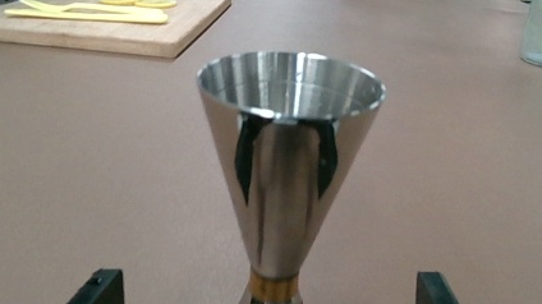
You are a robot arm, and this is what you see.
- fingertips → the metal jigger at (303, 155) (mm): 73
